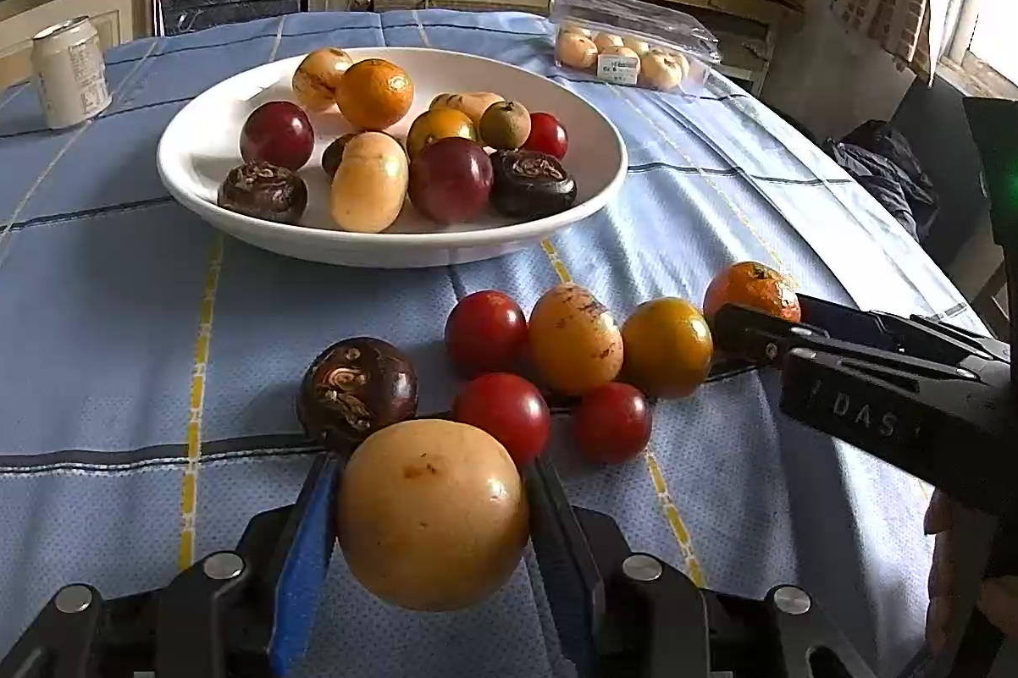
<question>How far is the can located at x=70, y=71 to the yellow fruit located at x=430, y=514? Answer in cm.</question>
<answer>43.0cm</answer>
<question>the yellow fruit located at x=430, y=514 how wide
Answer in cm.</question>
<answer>4.0cm</answer>
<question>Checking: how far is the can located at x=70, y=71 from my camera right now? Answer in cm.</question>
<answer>30.0cm</answer>
